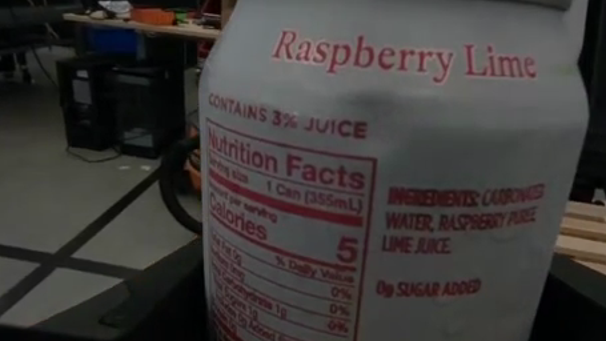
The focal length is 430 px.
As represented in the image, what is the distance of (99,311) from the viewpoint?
6.4cm

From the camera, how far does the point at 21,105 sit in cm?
326.8

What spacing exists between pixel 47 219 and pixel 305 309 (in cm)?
222.5

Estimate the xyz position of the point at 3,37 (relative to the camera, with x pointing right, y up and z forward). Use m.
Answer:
(-2.083, 0.922, 3.121)

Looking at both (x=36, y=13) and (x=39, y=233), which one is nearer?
(x=39, y=233)

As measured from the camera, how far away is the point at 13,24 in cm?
290.9

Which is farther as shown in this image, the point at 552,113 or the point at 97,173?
the point at 97,173

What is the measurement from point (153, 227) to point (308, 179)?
2068mm

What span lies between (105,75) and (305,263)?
9.060ft

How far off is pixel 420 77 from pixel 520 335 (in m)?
0.050

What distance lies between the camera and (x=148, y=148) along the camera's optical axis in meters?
2.659

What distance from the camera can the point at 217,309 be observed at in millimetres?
78

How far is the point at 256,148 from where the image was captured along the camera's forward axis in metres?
0.064

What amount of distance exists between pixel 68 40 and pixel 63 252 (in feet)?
7.655

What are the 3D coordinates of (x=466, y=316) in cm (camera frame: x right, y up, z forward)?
(2.6, -2.3, 6.6)

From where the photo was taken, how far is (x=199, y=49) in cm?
371.8

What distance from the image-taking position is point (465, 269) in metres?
0.063

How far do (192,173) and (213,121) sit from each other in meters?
2.172

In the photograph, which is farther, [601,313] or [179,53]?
[179,53]

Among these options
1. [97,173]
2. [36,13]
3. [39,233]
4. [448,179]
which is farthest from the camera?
[36,13]

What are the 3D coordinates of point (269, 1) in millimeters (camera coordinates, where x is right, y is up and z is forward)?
(-5, 25, 64)

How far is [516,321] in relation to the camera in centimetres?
7.0

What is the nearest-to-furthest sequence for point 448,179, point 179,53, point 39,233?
point 448,179
point 39,233
point 179,53
